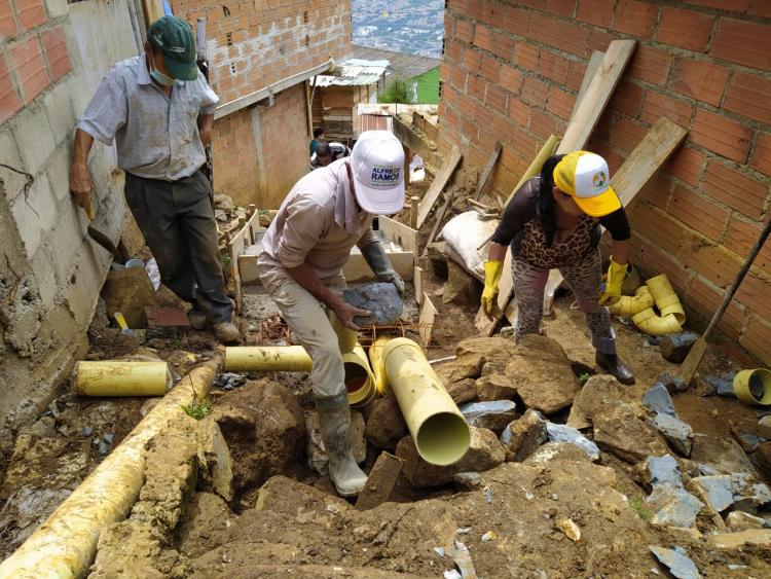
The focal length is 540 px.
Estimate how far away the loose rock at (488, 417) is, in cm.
304.3
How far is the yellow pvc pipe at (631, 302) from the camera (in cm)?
411.3
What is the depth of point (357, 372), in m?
3.305
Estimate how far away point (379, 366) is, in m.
3.373
